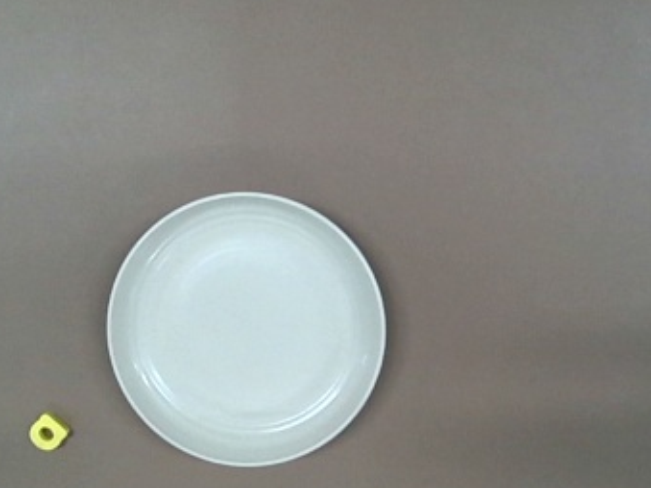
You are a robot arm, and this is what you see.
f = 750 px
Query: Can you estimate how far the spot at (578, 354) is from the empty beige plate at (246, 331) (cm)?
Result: 24.5 centimeters
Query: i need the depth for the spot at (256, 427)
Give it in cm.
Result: 55.0 centimeters
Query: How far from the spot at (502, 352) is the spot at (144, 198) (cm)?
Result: 28.6 centimeters
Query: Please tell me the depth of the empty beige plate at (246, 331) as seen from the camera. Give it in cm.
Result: 54.6 centimeters
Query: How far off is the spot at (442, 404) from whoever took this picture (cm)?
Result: 55.1 centimeters
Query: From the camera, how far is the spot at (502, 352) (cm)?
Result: 54.7 centimeters
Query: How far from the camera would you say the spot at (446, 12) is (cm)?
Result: 53.0 centimeters
